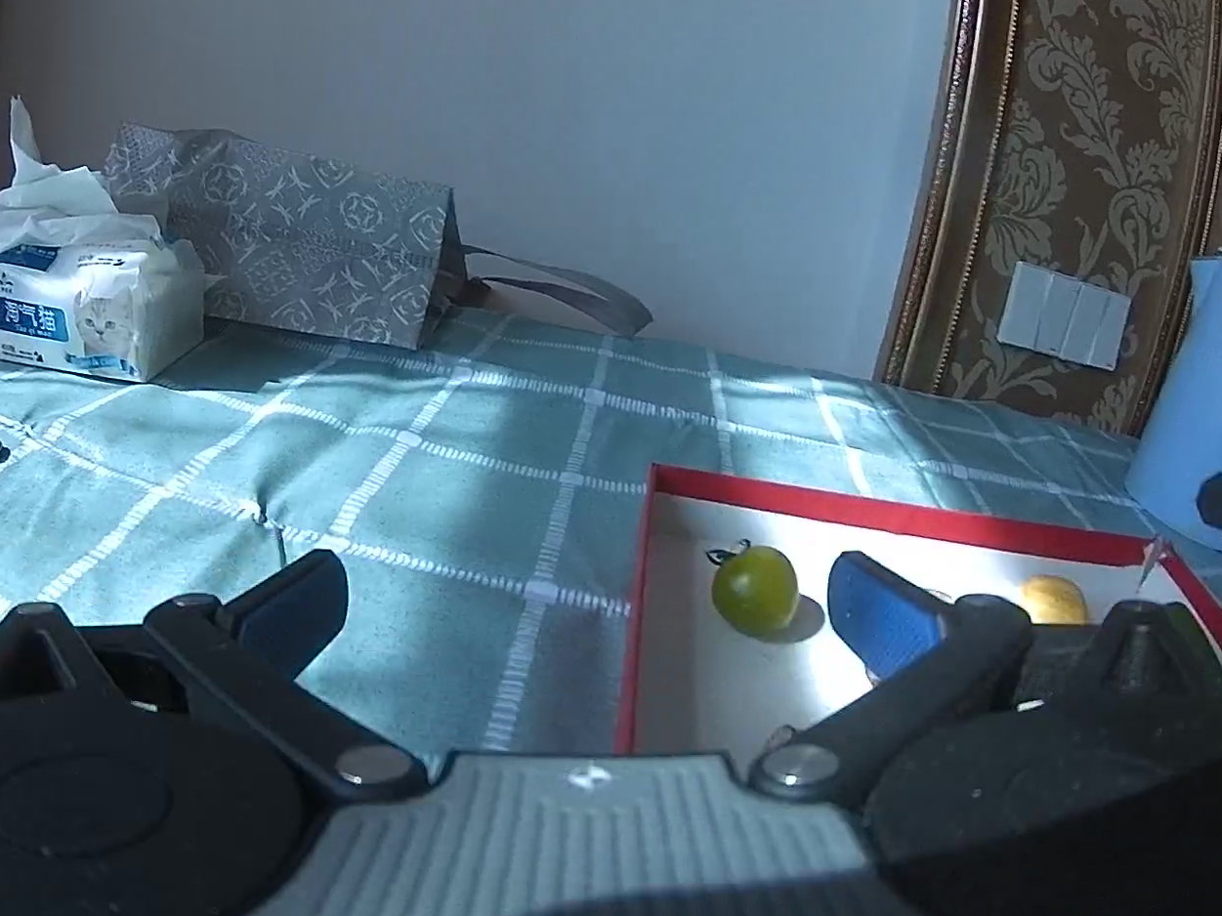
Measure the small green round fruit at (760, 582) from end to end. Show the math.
Physical size ≈ 3.5 cm
Opposite edges: (736, 631), (777, 550)
Size in the image = √((777 − 736)² + (631 − 550)²) = 91 px
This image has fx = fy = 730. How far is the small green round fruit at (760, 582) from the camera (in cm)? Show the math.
Distance = focal length × physical size ÷ size in the image = 730 × 3.5 ÷ 91 = 28.1 cm
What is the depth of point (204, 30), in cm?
71.2
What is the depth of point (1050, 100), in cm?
60.2
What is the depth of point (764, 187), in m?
0.72
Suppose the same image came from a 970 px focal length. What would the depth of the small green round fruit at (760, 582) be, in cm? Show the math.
Distance = focal length × physical size ÷ size in the image = 970 × 3.5 ÷ 91 = 37.3 cm
